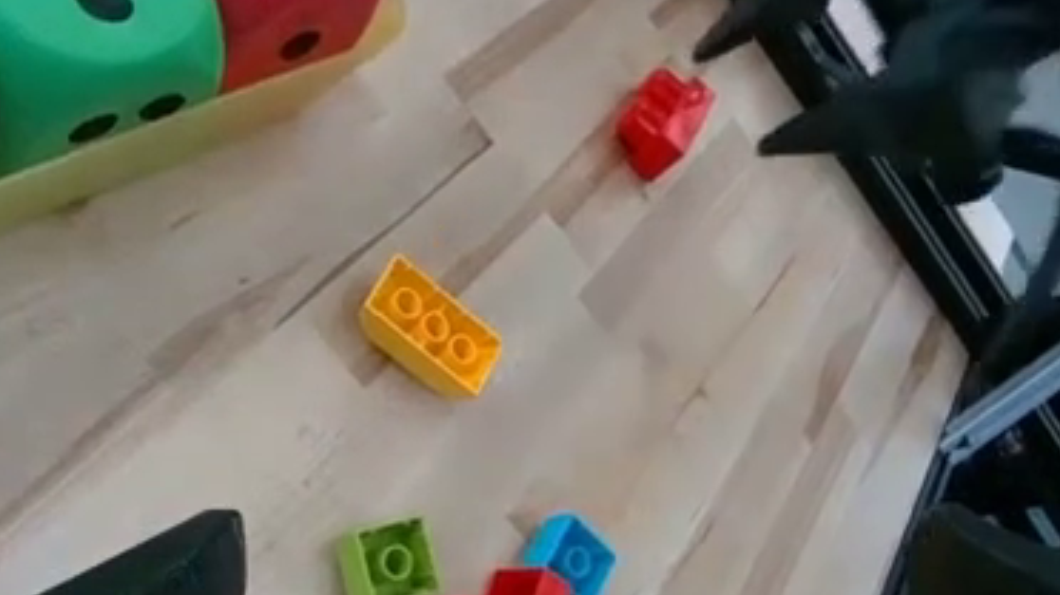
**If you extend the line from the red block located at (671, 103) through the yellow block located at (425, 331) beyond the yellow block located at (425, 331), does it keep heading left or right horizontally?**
left

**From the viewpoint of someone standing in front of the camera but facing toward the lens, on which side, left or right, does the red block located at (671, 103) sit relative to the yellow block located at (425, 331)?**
left

